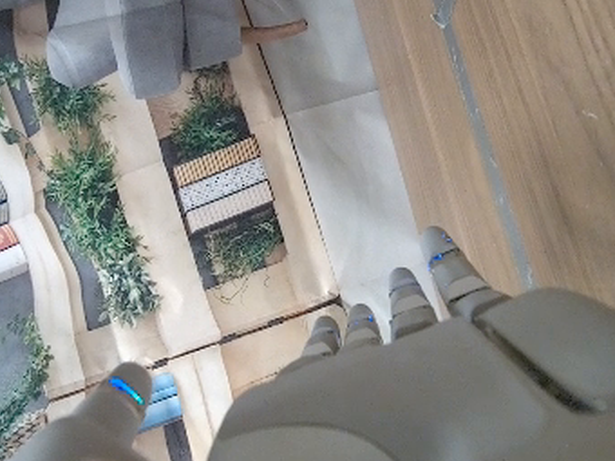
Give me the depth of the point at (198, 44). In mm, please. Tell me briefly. About 597 mm from the camera.
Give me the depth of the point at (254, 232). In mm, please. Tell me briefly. About 556 mm from the camera.
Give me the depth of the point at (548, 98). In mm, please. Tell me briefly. About 201 mm from the camera.
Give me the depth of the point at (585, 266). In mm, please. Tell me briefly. About 200 mm from the camera.
